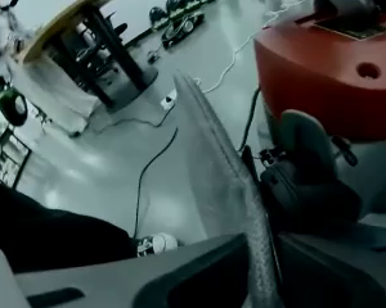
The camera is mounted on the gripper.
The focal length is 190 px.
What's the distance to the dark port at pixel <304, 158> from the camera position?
roughly 10 cm
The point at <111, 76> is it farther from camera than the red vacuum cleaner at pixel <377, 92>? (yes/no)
yes
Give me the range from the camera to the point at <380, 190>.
roughly 8 cm
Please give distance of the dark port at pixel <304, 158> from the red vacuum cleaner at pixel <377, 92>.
roughly 5 cm
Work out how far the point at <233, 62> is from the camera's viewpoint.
roughly 113 cm
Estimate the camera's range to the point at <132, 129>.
roughly 126 cm
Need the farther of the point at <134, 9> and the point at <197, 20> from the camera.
the point at <134, 9>
